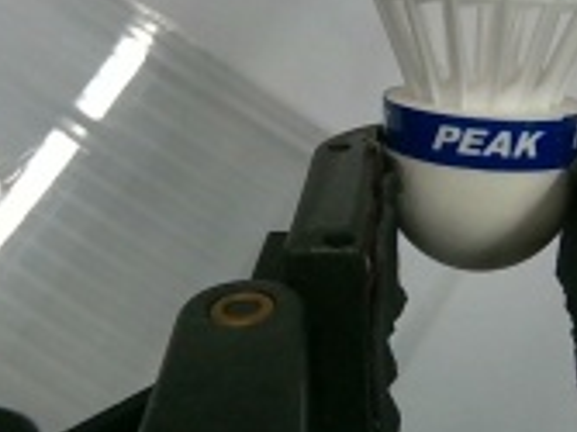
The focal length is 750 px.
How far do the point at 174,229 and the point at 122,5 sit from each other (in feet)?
0.273

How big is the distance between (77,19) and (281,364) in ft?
0.793

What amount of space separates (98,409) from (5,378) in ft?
0.111

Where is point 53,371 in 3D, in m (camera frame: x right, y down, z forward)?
(-0.080, 0.054, 0.282)

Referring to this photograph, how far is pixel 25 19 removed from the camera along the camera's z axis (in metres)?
0.281

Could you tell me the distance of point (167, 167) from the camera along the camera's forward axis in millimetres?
278

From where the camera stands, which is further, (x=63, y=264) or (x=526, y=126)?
(x=63, y=264)

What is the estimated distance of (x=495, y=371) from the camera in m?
0.269

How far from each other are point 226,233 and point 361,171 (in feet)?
0.612

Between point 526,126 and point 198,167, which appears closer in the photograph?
point 526,126

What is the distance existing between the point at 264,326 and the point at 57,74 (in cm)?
23.2

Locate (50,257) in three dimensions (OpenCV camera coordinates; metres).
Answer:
(-0.082, 0.014, 0.281)

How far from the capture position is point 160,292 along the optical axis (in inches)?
10.96

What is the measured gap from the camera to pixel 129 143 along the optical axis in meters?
0.279

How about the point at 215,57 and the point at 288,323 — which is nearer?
the point at 288,323

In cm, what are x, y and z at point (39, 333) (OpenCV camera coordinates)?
(-8.5, 4.0, 28.2)

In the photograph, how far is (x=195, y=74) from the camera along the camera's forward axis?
27.7 centimetres

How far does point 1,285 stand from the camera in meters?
0.283

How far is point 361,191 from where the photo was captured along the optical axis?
0.087 m

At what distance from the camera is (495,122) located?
8.6cm
